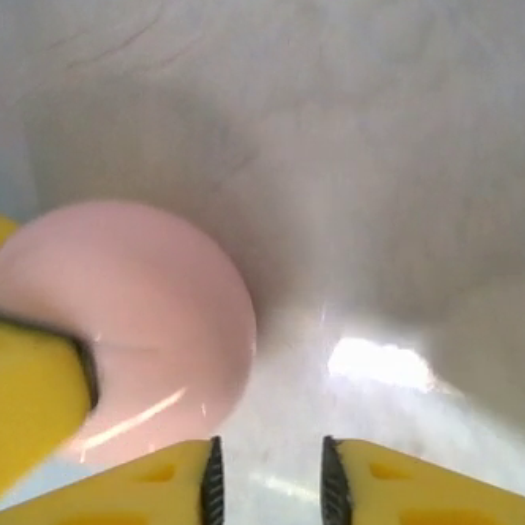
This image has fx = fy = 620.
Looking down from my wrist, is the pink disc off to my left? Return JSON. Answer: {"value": true}
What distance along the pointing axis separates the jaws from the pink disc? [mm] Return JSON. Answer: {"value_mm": 16}
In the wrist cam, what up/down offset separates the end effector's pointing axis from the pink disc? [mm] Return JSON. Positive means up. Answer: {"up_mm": 25}
